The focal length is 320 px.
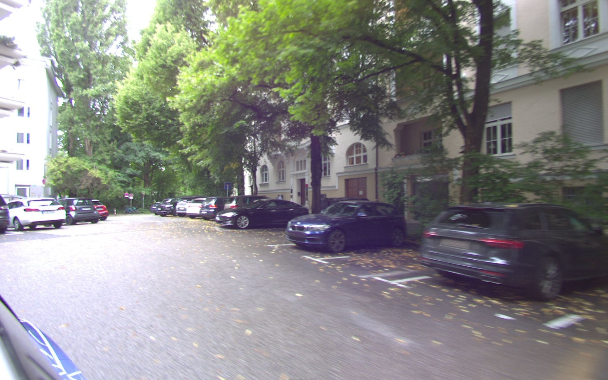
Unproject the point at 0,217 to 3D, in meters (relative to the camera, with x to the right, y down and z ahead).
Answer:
(-12.19, 1.13, 12.89)

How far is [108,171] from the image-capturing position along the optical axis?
127 feet

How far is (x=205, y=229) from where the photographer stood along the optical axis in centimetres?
1439

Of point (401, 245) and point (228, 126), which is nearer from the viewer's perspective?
point (401, 245)

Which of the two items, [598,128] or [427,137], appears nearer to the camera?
[598,128]

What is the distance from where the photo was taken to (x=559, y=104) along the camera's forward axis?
12.7 meters

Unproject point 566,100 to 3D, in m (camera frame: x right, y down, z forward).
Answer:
(10.73, -3.46, 12.68)

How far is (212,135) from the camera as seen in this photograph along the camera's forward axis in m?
13.5

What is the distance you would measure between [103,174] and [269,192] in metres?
20.6

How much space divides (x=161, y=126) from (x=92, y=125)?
2048 centimetres

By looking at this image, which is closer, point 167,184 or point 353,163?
point 353,163

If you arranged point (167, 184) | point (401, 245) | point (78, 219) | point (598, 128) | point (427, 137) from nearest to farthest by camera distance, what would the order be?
point (401, 245)
point (598, 128)
point (78, 219)
point (427, 137)
point (167, 184)

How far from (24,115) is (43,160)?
27.2 ft

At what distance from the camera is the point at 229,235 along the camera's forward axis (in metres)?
12.4

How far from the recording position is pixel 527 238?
4.30 m

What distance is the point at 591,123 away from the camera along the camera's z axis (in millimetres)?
12038

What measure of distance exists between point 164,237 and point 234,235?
8.17ft

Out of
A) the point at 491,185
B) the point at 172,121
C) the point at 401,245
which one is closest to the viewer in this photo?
the point at 491,185

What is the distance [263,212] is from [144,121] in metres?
12.4

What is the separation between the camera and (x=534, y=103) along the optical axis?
1347 centimetres

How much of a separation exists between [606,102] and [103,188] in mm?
43992

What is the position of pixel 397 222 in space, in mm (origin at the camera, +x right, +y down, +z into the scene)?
(3106, 1026, 9960)

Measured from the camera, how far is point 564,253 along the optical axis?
15.3 ft
